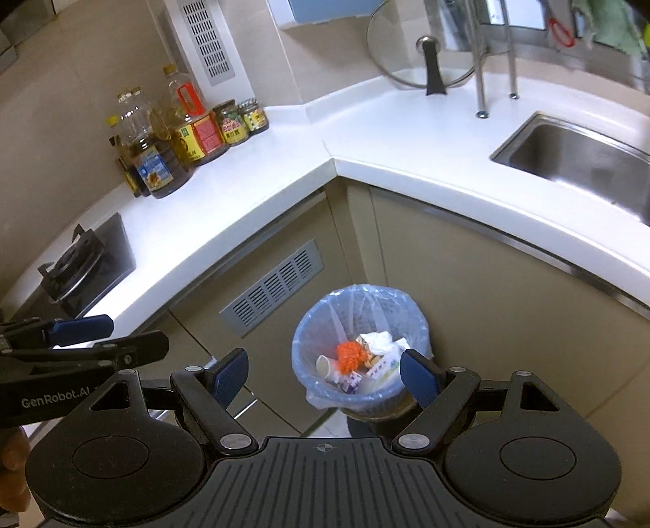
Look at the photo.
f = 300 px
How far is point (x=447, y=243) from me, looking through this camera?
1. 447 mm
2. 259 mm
1. 447 mm

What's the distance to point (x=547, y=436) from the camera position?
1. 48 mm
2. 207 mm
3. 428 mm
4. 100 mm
1. 48 mm

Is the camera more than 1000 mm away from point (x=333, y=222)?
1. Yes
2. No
2. No

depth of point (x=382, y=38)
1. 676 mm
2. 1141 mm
1. 676 mm

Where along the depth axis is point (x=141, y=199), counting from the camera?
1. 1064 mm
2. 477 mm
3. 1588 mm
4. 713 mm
4. 713 mm

